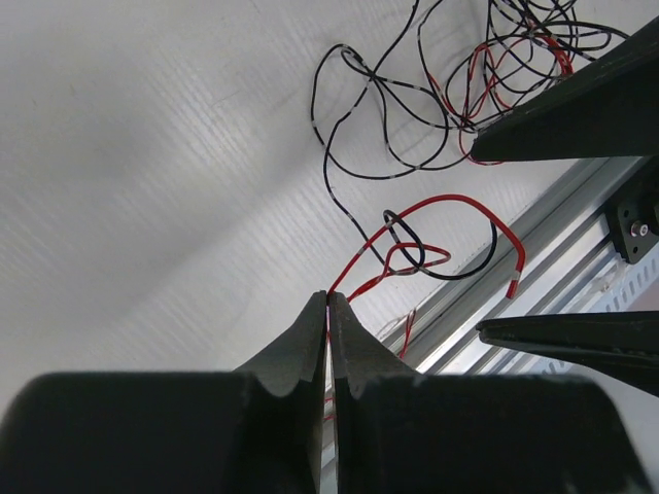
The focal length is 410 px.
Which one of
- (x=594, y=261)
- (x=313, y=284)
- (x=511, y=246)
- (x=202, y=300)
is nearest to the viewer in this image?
(x=202, y=300)

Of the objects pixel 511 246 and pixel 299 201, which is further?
pixel 511 246

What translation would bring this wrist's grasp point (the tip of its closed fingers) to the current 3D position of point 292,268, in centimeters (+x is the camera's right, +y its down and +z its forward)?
(-1.4, -1.0, 8.4)

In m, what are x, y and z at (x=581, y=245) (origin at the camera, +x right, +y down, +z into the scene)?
(0.216, -0.009, 0.321)

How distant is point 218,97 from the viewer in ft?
0.636

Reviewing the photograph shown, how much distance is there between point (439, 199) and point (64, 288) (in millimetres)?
216

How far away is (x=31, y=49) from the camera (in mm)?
164

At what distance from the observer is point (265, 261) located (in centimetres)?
22.6

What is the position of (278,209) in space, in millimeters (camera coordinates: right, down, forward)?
(-23, -26, 220)

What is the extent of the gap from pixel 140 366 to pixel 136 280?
0.049 m

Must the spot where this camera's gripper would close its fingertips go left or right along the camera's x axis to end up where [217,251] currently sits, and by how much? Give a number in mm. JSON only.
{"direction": "left", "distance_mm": 53}

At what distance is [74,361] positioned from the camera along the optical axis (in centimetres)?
20.4

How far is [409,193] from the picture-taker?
0.815 ft

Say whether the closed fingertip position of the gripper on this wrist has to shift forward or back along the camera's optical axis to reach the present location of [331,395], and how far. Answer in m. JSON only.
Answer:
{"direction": "back", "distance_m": 0.111}

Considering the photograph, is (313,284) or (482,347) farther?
(482,347)

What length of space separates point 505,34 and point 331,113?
0.416ft

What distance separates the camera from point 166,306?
0.213m

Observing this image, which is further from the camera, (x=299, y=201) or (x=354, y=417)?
(x=299, y=201)

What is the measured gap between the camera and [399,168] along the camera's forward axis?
24.1 cm

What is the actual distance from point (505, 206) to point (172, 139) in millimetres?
222

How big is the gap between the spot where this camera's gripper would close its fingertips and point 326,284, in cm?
9.5

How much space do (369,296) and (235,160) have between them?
11.9 centimetres

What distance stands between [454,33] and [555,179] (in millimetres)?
138

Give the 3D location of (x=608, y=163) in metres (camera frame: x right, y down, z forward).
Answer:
(0.231, -0.075, 0.311)

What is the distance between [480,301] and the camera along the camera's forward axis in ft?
0.975

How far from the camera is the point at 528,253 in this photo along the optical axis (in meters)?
0.303

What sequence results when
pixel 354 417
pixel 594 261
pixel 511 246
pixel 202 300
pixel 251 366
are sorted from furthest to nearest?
pixel 594 261
pixel 511 246
pixel 202 300
pixel 251 366
pixel 354 417
